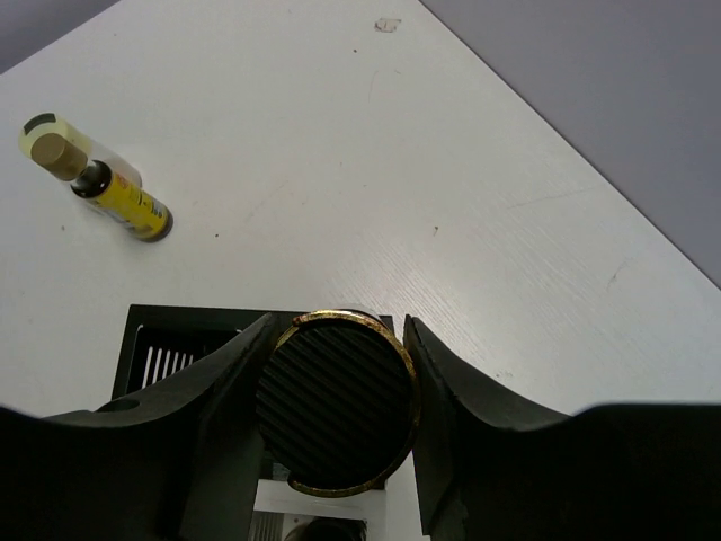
Prompt: How far is the dark-capped bottle located at column 133, row 209 from me, looking through this camera (inches)? Use a full sentence.
Response: The camera is separated from the dark-capped bottle located at column 133, row 209 by 16.3 inches.

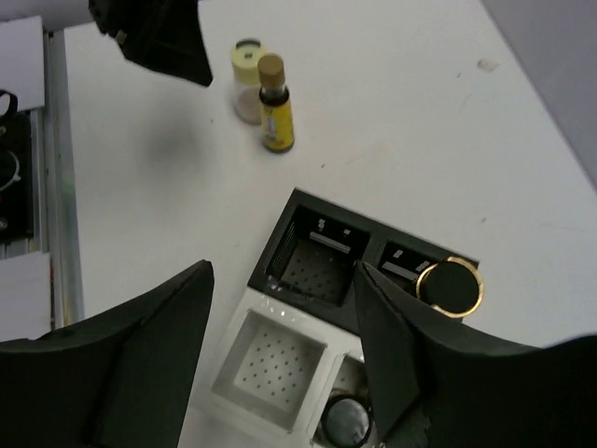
Prompt: How far is the dark-capped bottle located at column 450, row 287 from me, looking through this camera (inches)? Use a full sentence.
Response: The camera is separated from the dark-capped bottle located at column 450, row 287 by 10.3 inches.

